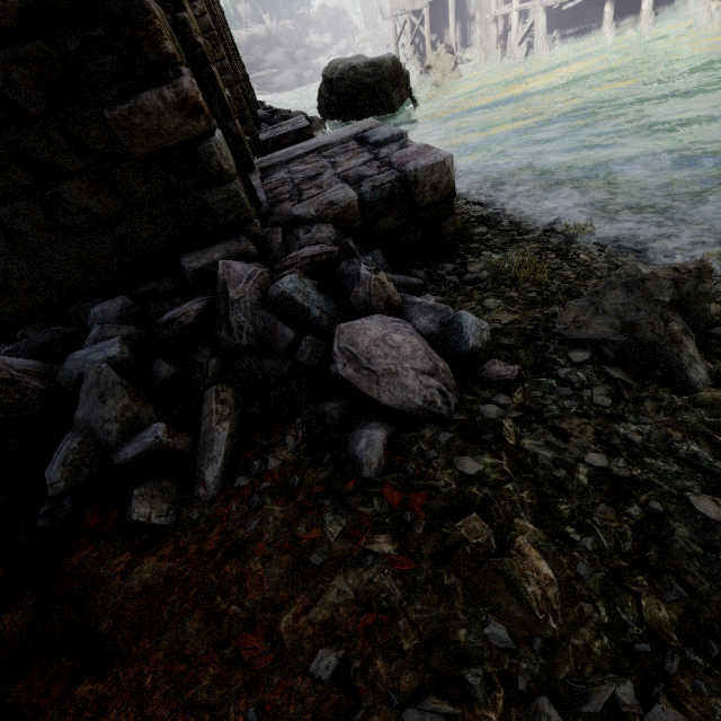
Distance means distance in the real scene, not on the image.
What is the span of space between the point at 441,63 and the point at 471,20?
34.7ft

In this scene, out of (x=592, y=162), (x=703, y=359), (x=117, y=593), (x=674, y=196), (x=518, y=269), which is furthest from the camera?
(x=592, y=162)

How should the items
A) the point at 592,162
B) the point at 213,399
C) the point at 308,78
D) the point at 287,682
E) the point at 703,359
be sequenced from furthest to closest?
the point at 308,78 → the point at 592,162 → the point at 703,359 → the point at 213,399 → the point at 287,682

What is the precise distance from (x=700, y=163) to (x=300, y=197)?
7742 mm

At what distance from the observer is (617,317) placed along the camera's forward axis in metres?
2.97

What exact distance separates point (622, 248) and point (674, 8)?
23715mm

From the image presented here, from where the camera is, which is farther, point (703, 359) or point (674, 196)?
point (674, 196)

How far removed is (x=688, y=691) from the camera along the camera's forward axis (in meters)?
1.27

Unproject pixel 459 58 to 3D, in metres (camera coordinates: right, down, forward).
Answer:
(8.44, -25.91, 30.88)

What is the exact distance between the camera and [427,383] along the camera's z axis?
2395mm

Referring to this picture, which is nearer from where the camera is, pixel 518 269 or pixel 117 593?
pixel 117 593

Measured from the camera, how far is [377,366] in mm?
2420

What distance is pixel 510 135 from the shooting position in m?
11.8

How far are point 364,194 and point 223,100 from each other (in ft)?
9.78

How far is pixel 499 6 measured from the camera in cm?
2617

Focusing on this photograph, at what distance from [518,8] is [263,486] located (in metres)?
31.9

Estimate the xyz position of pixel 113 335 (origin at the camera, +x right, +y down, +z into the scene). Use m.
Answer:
(-1.86, -0.19, 2.71)

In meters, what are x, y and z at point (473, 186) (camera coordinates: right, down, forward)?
(2.42, -3.72, 7.71)

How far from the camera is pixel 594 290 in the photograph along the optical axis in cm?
343

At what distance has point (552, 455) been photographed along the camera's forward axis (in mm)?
2123

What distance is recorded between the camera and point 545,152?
9078mm

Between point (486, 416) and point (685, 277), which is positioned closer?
point (486, 416)

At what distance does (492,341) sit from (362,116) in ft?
87.7
